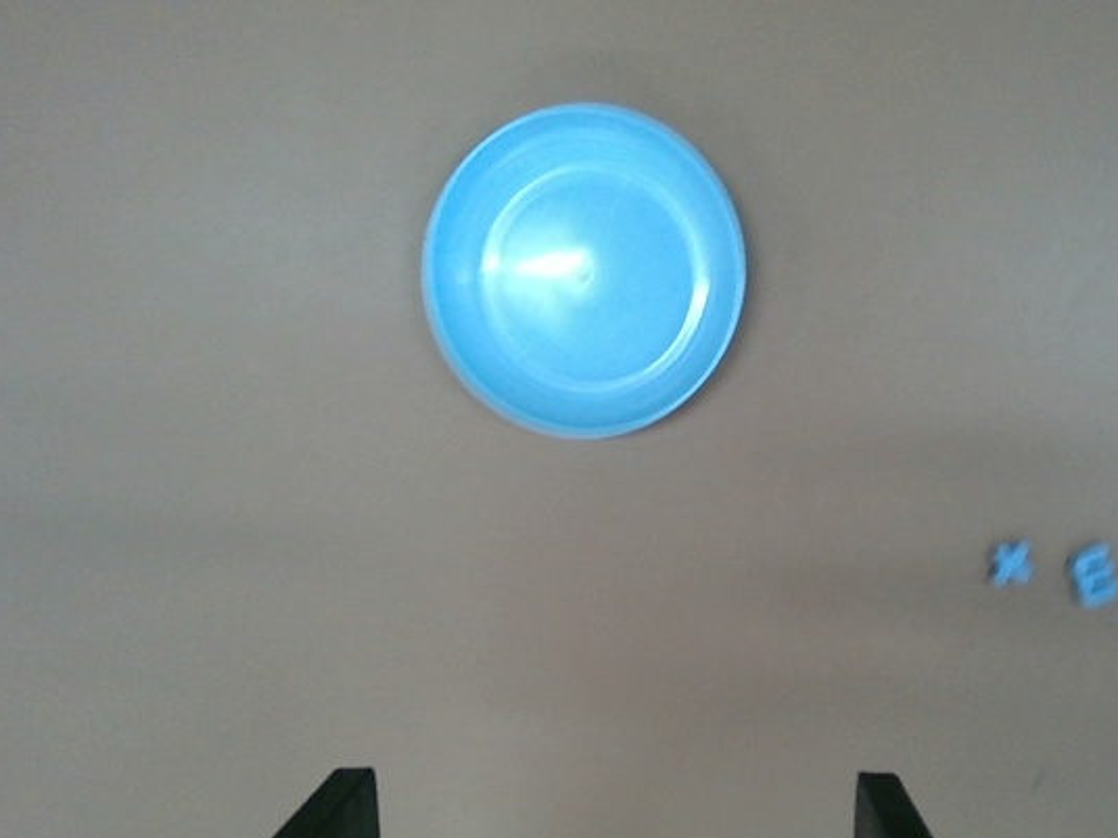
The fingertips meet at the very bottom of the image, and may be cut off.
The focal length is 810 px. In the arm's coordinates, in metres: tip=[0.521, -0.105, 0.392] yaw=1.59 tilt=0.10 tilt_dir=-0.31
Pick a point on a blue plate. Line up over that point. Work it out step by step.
Blue plate: pixel (584, 245)
Spot straight below the gripper: (670, 494)
Error right in the picture ≈ -0.052 m
Error up in the picture ≈ 0.165 m
Picture right, in the arm's axes = (cos(yaw), sin(yaw)) = (cos(1.59), sin(1.59)) = (-0.019, 1.000)
Picture up, in the arm's axes = (-sin(yaw), cos(yaw)) = (-1.000, -0.019)
Move = error right × picture right + error up × picture up = -0.052 × (-0.019, 1.000) + 0.165 × (-1.000, -0.019) = (-0.164, -0.055) m
Goal = tip + move = (0.521, -0.105) + (-0.164, -0.055) = (0.357, -0.160) m
Distance to move = √((-0.164)² + (-0.055)²) = 0.173 m
Already lined up (within 0.02 m)? 0.173 ≥ 0.02, so no
